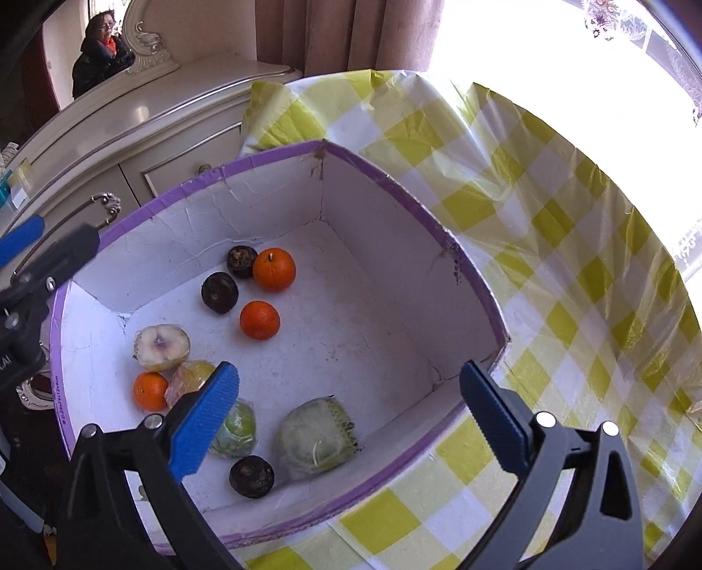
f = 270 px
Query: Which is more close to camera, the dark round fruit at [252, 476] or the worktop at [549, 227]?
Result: the dark round fruit
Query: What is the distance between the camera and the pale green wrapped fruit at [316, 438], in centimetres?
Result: 17.7 cm
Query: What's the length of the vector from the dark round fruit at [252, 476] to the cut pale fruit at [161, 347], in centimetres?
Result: 14.5 cm
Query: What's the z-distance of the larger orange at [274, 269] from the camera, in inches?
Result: 10.0 in
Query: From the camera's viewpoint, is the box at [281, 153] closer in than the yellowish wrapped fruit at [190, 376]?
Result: no
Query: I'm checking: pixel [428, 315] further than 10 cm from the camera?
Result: yes
